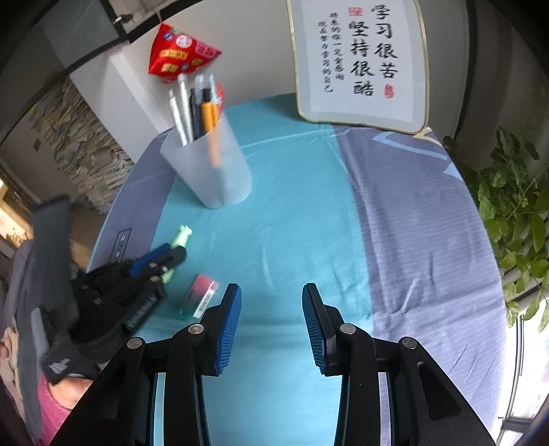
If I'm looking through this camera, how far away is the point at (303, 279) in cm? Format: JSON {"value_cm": 17.4}
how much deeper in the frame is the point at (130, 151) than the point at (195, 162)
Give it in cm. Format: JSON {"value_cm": 50.3}
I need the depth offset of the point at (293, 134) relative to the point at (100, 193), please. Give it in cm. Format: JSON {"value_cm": -81.9}
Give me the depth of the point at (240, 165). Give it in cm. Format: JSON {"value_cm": 21.7}
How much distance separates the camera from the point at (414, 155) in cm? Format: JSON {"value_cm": 20.7}
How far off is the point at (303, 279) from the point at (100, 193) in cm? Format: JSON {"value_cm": 157.4}
